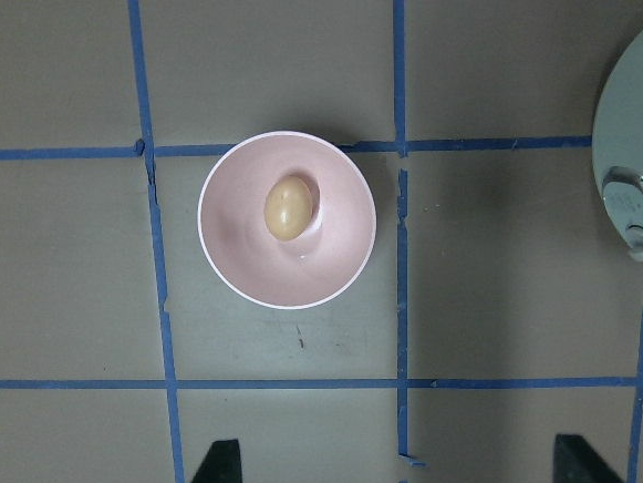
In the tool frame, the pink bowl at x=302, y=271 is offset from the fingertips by 6 cm left, 2 cm up and 29 cm forward.
